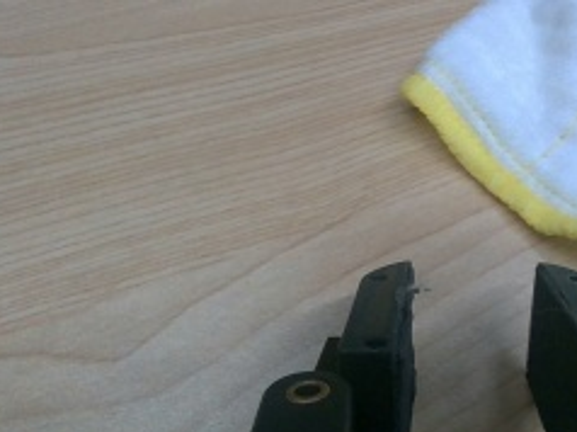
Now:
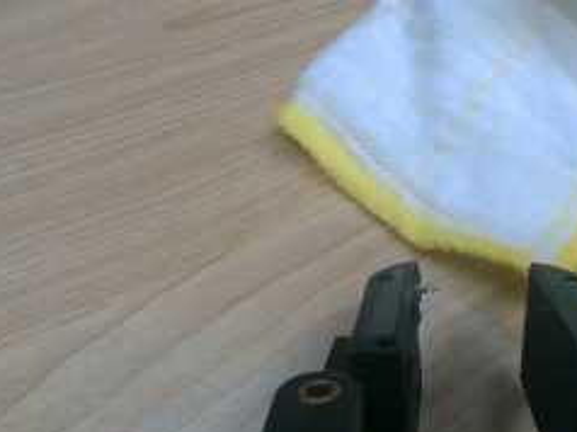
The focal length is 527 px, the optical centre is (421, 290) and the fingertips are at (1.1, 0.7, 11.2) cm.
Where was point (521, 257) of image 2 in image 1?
out of view
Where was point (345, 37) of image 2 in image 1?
[474, 15]
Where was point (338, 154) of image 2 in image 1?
[462, 131]
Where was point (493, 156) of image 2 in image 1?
out of view
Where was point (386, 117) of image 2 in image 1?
[513, 99]
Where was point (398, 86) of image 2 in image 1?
[526, 70]
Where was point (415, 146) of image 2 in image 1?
[540, 131]
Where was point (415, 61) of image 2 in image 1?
[543, 47]
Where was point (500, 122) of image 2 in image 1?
out of view
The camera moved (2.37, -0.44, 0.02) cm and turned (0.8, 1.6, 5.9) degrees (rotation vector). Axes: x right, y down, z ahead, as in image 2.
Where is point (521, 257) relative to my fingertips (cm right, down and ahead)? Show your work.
Match in image 1: out of view, so can't triangulate
Depth: about 12.1 cm
Right of the camera = (x - centre x) * depth / focal length = (521 - 421) * 12.1 / 527 = 2.3 cm
Down from the camera = (y - centre y) * depth / focal length = (257 - 290) * 12.1 / 527 = -0.8 cm
From the fingertips = (right, down, depth) - fingertips = (2.3, -0.8, 12.1) - (1.1, 0.7, 11.2) = (1.2, -1.5, 0.9) cm
If I closed now, would that point be between the fingertips? maybe
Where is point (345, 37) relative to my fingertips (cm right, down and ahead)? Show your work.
Match in image 1: (474, 15)
Lens distortion: small
With the camera's turn undone = (474, 15) rotated by (-0.8, -1.6, -5.9) degrees = (431, 22)
Parallax in x = 431 - 345 = 86 px
Pixels from centre = 431 - 421 = 10 px
Depth = (focal length * move right - pixels from centre * move ahead) / parallax = (527 * 2.37 - 10 * 0.02) / 86 = (1248.99 - 0.2) / 86 = 1248.79 / 86 = 14.5 cm
Right of the camera = (x - centre x) * depth / focal length = (345 - 421) * 14.5 / 527 = -2.1 cm
Down from the camera = (y - centre y) * depth / focal length = (37 - 290) * 14.5 / 527 = -7.0 cm
From the fingertips = (right, down, depth) - fingertips = (-2.1, -7.0, 14.5) - (1.1, 0.7, 11.2) = (-3.2, -7.7, 3.3) cm
If I closed now, would that point be between the fingertips? no
